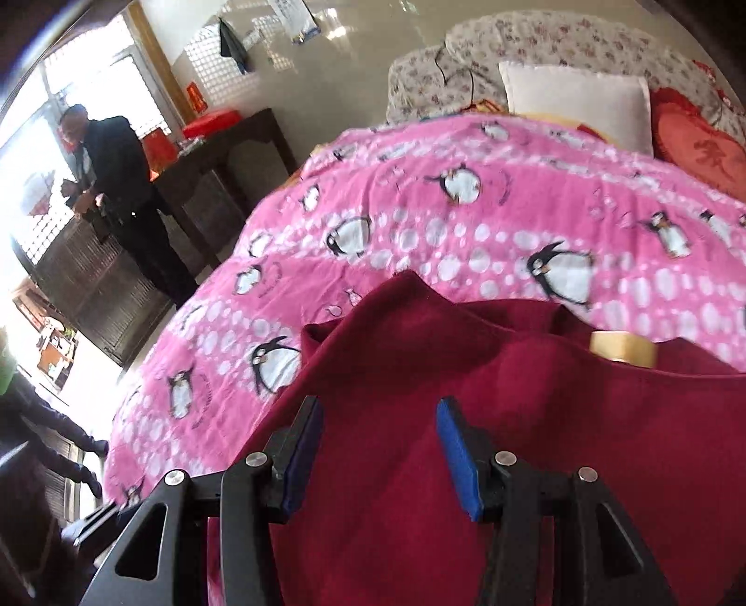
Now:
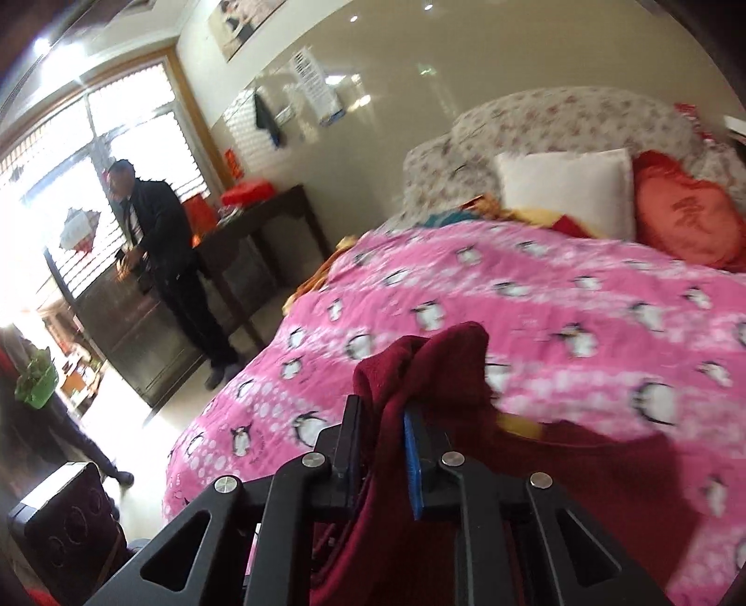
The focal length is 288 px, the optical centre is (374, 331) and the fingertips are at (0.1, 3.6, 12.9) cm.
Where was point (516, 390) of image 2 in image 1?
[608, 293]
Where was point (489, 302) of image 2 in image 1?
[543, 173]
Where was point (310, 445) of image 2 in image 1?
[274, 392]
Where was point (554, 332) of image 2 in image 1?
[639, 219]
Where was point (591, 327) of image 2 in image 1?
[676, 221]
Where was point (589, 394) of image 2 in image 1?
[699, 306]
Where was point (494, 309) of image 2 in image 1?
[552, 182]
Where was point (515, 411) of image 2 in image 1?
[616, 325]
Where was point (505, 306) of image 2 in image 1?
[568, 179]
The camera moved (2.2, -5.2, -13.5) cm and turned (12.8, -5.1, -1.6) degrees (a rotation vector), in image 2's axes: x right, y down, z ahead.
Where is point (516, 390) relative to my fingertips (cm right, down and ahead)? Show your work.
Same point in image 1: (608, 293)
Lens distortion: too large to triangulate
Depth ≈ 26.9 cm
Right of the camera ≈ 14.8 cm
Down from the camera ≈ 6.2 cm
Offset = (right, down, depth) - fingertips = (14.8, 6.2, 26.9) - (0.1, 3.6, 12.9) = (14.7, 2.6, 14.0) cm
Would closing now pinch that exact spot? no
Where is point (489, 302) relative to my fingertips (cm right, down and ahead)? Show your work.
Same point in image 1: (543, 173)
Lens distortion: too large to triangulate
Depth ≈ 32.8 cm
Right of the camera ≈ 13.9 cm
Down from the camera ≈ -3.5 cm
Offset = (right, down, depth) - fingertips = (13.9, -3.5, 32.8) - (0.1, 3.6, 12.9) = (13.8, -7.1, 19.9) cm
Would closing now pinch that exact spot? no
